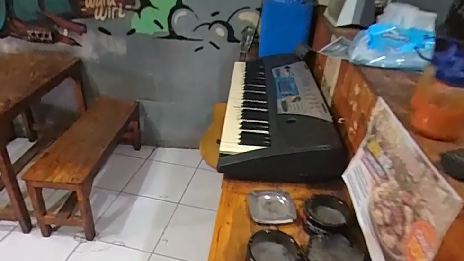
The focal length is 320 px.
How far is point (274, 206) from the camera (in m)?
0.773
